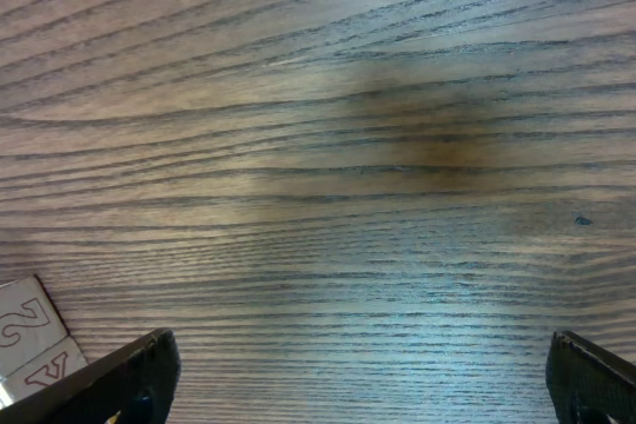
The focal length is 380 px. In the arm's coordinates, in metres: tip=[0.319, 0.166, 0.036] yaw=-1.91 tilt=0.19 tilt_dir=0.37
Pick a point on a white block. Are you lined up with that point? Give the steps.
White block: at (21, 328)
Where the gripper would land: (376, 274)
Gap right in the image ≈ -0.140 m
Gap up in the image ≈ -0.027 m
Image right, in the arm's axes = (cos(yaw), sin(yaw)) = (cos(-1.91), sin(-1.91)) = (-0.333, -0.943)
Image up, in the arm's axes = (-sin(yaw), cos(yaw)) = (0.943, -0.333)
Move = gap right · image right + gap up · image up = -0.140 · (-0.333, -0.943) + (-0.027) · (0.943, -0.333) = (0.021, 0.141) m
New position = tip + move = (0.319, 0.166) + (0.021, 0.141) = (0.340, 0.307) m
Distance to move = √(0.021² + 0.141²) = 0.143 m
Lined up (within 0.02 m)? 0.143 ≥ 0.02, so no
